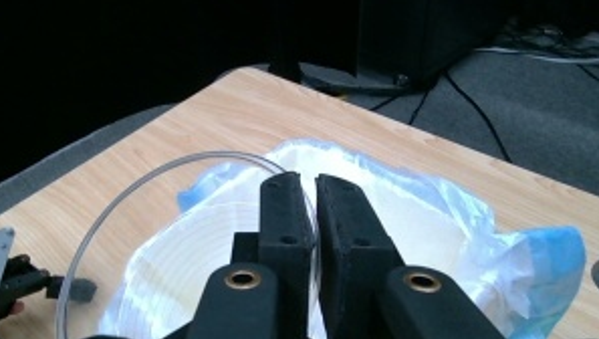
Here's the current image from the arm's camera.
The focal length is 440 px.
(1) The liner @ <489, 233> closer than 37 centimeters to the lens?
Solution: yep
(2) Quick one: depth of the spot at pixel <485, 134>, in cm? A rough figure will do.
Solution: approx. 154 centimeters
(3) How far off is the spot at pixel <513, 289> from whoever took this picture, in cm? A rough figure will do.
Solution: approx. 21 centimeters
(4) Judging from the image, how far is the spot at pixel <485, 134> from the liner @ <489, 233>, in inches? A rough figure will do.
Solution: approx. 57 inches
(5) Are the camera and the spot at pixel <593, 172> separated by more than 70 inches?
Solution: nope
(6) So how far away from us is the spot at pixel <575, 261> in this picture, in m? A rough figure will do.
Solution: approx. 0.21 meters
